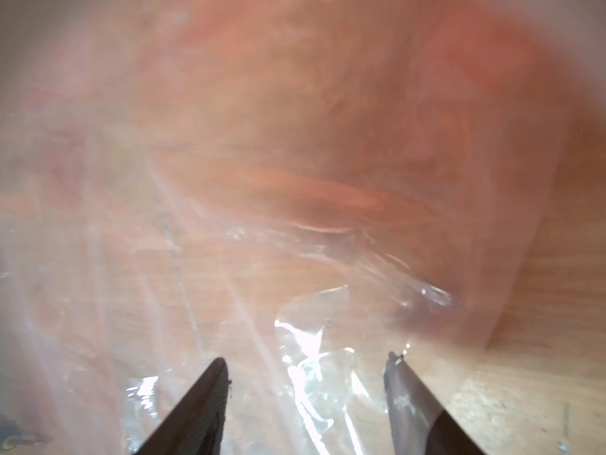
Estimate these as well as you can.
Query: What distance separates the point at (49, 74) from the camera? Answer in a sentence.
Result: It's roughly 20.5 cm from the lens.
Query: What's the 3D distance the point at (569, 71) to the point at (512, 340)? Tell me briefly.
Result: About 8.0 cm, straight-line.
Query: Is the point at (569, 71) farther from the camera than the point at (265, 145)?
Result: no
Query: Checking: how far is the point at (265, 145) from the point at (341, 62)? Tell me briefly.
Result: About 4.6 cm, straight-line.
